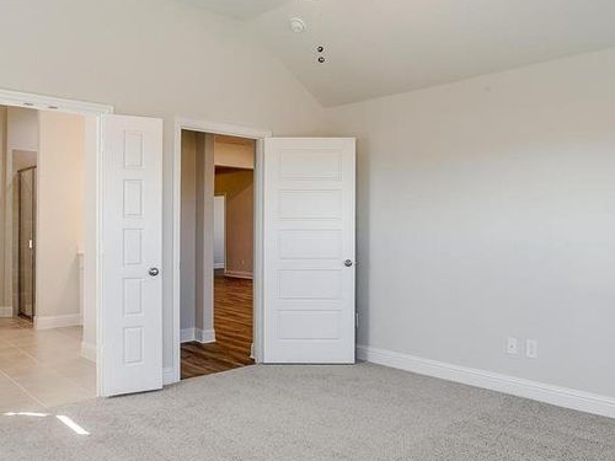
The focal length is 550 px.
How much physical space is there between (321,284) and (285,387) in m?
1.12

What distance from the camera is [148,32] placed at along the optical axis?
4.52m

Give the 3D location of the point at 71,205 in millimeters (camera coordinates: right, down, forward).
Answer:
(-3042, -313, 7494)

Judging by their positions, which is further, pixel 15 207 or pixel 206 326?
pixel 15 207

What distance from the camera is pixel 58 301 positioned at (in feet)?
24.0

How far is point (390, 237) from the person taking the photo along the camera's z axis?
5168 mm

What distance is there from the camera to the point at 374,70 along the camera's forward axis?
4.87 meters

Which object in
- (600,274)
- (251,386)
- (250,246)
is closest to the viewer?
(600,274)

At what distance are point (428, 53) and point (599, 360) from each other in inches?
105

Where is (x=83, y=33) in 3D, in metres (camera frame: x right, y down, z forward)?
(-1.62, -1.43, 4.21)

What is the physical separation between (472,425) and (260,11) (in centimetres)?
365

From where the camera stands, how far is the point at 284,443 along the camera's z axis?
329 cm

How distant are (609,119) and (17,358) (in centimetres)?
559

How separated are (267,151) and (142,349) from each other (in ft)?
6.89

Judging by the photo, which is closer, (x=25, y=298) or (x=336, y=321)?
(x=336, y=321)

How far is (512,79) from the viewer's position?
4.23 metres

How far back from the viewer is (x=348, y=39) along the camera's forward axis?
4.62 meters

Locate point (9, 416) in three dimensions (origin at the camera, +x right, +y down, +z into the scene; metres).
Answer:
(-1.99, 1.25, 3.85)

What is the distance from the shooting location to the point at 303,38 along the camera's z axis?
4879 millimetres

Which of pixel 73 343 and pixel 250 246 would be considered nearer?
pixel 73 343

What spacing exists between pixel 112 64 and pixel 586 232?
3738mm

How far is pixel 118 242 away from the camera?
427 centimetres

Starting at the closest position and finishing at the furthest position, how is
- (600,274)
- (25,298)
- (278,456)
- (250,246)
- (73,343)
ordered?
1. (278,456)
2. (600,274)
3. (73,343)
4. (25,298)
5. (250,246)
